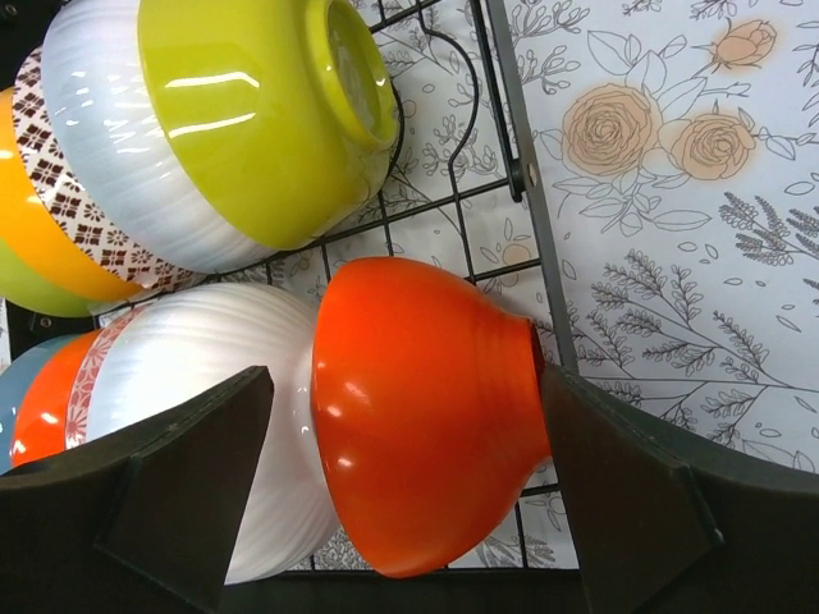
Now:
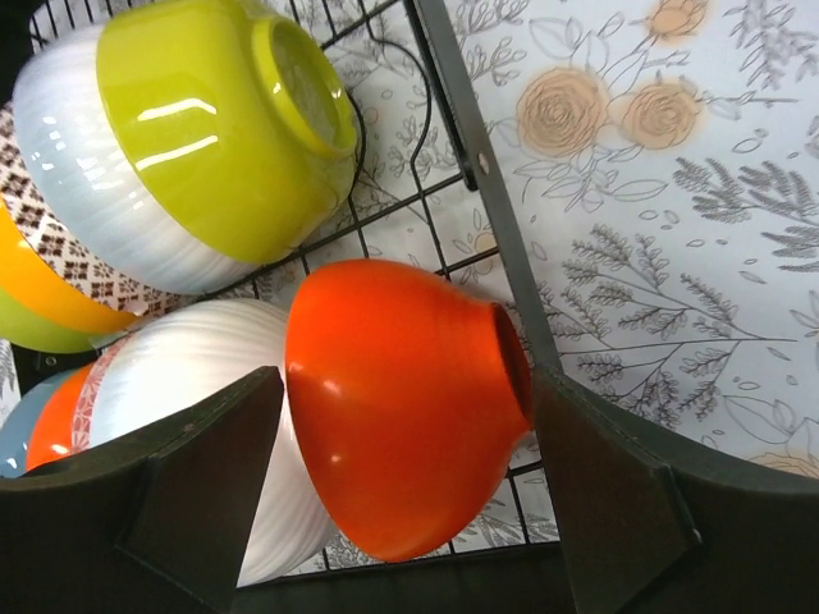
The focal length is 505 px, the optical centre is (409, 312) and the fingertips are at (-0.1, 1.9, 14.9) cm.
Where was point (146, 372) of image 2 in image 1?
[155, 353]
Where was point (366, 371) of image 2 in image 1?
[392, 377]
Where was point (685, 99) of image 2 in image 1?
[741, 132]
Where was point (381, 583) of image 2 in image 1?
[368, 590]
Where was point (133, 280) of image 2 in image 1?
[147, 252]
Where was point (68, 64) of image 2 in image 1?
[107, 16]
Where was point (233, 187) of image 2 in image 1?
[267, 168]
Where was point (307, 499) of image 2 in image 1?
[313, 501]
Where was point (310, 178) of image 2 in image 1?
[346, 167]
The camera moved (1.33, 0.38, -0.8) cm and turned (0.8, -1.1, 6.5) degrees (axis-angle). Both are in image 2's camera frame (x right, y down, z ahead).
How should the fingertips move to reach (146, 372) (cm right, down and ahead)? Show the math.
Match in image 1: (155, 353)
Lens distortion: small
Without the rotation = (155, 353) rotated by (-0.8, 1.1, -6.5) degrees = (173, 387)
Shift in x = 173 - 146 = 27 px
Pixels from centre = 173 - 409 = -236 px
Depth = (focal length × move right - pixels from centre × move ahead) / shift = (505 × 1.33 - (-236) × (-0.8)) / 27 = (671.65 - 188.8) / 27 = 482.85 / 27 = 17.9 cm
Right of the camera = (x - centre x) × depth / focal length = (146 - 409) × 17.9 / 505 = -9.3 cm
Down from the camera = (y - centre y) × depth / focal length = (372 - 312) × 17.9 / 505 = 2.1 cm
From the fingertips = (right, down, depth) - fingertips = (-9.3, 2.1, 17.9) - (-0.1, 1.9, 14.9) = (-9.2, 0.2, 3.0) cm
Would closing now pinch that exact spot? no
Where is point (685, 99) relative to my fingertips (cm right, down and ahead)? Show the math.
Match in image 1: (741, 132)
Lens distortion: small
Without the rotation = (741, 132) rotated by (-0.8, 1.1, -6.5) degrees = (731, 101)
Shift in x = 731 - 685 = 46 px
Pixels from centre = 731 - 409 = 322 px
Depth = (focal length × move right - pixels from centre × move ahead) / shift = (505 × 1.33 - 322 × (-0.8)) / 46 = (671.65 - (-257.6)) / 46 = 929.25 / 46 = 20.2 cm
Right of the camera ≈ 11.2 cm
Down from the camera ≈ -8.7 cm
From the fingertips = (right, down, depth) - fingertips = (11.2, -8.7, 20.2) - (-0.1, 1.9, 14.9) = (11.3, -10.6, 5.3) cm
Would closing now pinch that exact spot? no
